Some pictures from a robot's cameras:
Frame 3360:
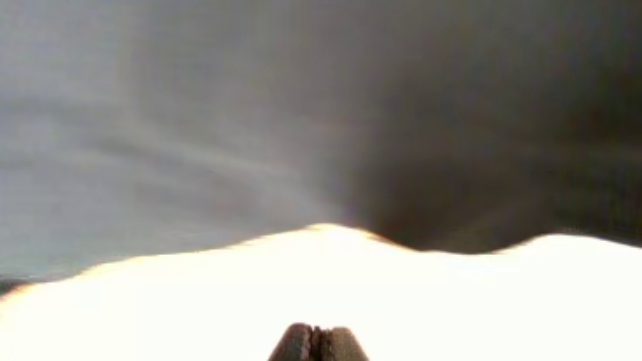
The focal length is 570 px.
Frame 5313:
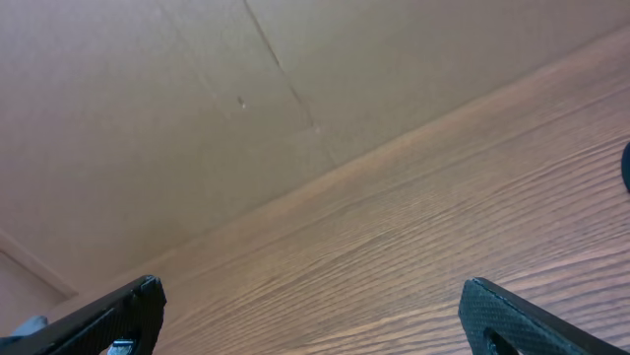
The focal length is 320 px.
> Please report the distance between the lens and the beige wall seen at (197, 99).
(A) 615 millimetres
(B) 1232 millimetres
(A)
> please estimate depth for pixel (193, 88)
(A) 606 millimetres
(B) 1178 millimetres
(A)
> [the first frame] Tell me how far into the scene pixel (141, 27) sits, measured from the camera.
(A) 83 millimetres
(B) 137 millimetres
(B)
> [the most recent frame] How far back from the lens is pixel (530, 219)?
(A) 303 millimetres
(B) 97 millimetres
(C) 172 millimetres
(A)
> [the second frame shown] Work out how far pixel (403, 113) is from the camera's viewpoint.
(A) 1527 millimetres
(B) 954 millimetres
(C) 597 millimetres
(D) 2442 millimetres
(C)
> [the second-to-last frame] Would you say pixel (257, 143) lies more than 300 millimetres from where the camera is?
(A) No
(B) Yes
(A)
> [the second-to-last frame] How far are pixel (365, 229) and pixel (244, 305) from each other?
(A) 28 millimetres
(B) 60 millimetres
(B)
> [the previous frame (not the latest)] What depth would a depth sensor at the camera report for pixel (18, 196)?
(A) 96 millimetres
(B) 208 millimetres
(B)
